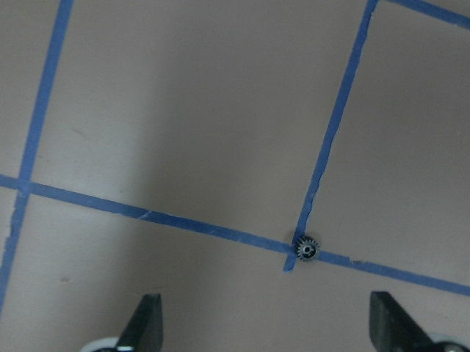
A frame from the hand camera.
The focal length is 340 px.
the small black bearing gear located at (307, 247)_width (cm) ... 2.1
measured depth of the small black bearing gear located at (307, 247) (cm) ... 31.1
